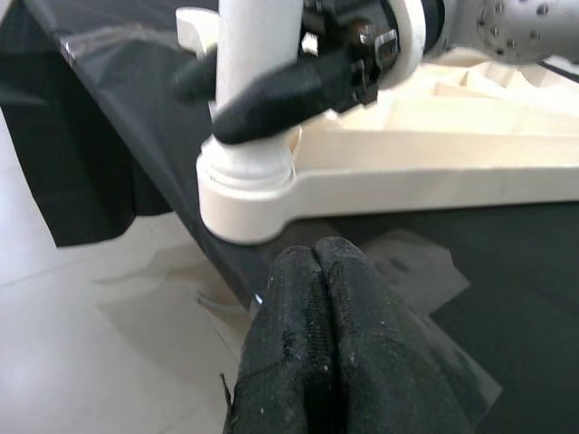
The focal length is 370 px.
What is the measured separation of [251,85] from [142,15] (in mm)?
447

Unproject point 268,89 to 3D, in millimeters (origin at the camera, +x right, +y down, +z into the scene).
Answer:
(-13, -57, 162)

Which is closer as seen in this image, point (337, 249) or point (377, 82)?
point (337, 249)

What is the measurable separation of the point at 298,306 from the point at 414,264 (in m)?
0.184

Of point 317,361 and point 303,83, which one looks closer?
point 317,361

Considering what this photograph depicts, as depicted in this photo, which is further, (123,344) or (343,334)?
(123,344)

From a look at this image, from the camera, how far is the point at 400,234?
251mm

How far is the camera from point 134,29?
45.5 centimetres

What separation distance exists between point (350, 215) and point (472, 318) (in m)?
0.098

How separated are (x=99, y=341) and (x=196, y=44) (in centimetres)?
73.6

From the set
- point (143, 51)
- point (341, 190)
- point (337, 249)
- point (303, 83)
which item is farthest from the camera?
point (143, 51)

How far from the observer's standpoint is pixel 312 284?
7.3 cm

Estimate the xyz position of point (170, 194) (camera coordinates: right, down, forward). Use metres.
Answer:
(-0.091, -0.016, 0.263)

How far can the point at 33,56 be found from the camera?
557 mm

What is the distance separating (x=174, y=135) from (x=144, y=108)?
0.054m

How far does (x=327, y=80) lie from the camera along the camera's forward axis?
0.168m

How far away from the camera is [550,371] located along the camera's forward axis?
19.2 centimetres

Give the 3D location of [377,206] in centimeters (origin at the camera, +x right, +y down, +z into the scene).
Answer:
(5.6, -0.8, 25.3)

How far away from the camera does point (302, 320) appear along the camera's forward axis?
64mm

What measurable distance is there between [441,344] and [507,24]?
0.561ft

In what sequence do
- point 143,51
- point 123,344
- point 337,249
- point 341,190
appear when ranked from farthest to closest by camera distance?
point 123,344, point 143,51, point 341,190, point 337,249

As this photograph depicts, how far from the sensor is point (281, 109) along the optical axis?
165mm

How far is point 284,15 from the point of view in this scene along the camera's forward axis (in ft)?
0.514
